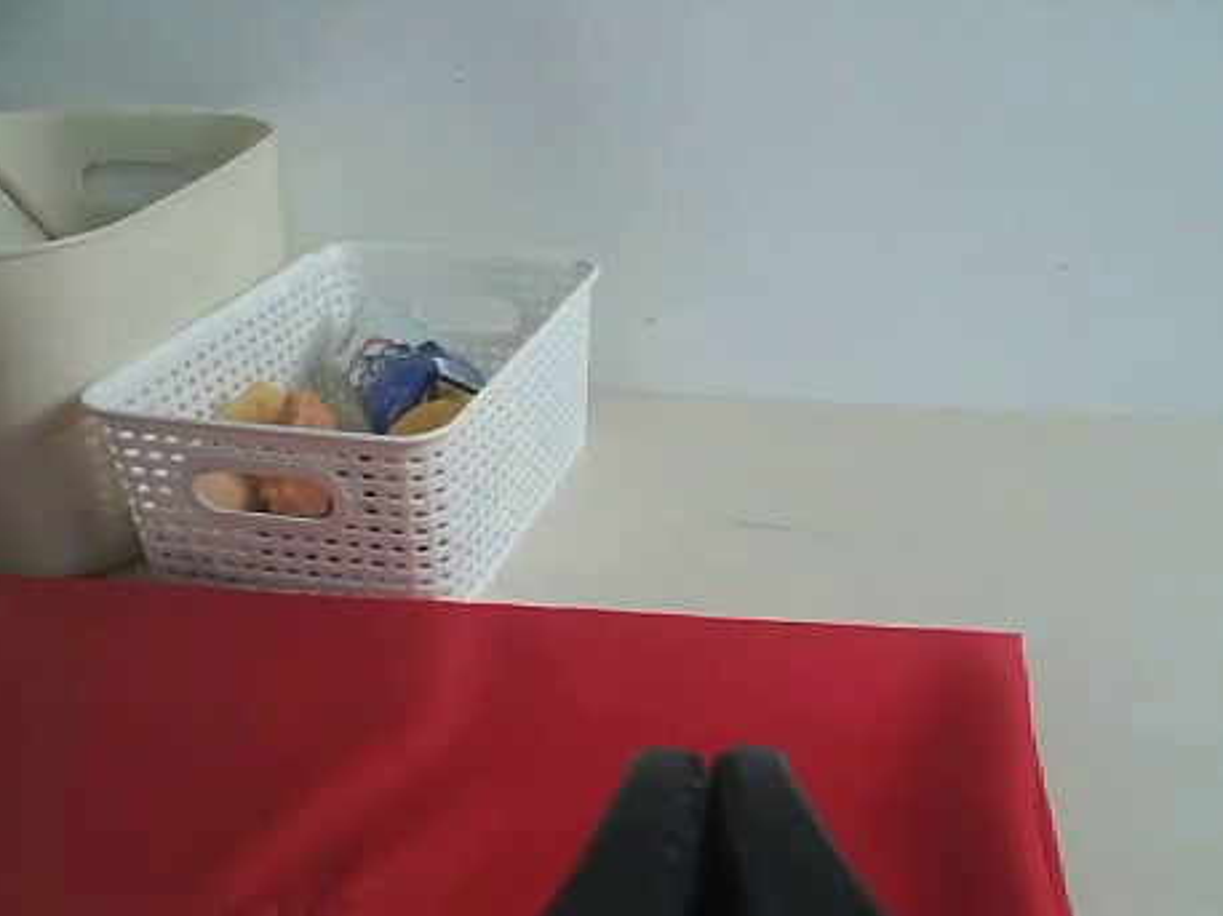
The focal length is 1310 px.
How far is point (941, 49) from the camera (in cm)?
59.8
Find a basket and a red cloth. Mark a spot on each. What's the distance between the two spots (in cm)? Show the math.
Basket: pixel (433, 506), depth ≈ 48.1 cm
Red cloth: pixel (198, 850), depth ≈ 39.1 cm
Gap across the image ≈ 11.2 cm
Depth gap = 48.1 − 39.1 = 9.0 cm
Straight-line distance = √(gap across the image² + depth gap²) = √(11.2² + 9.0²) = 14.4 cm
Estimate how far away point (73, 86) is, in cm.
68.3
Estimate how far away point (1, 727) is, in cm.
43.9
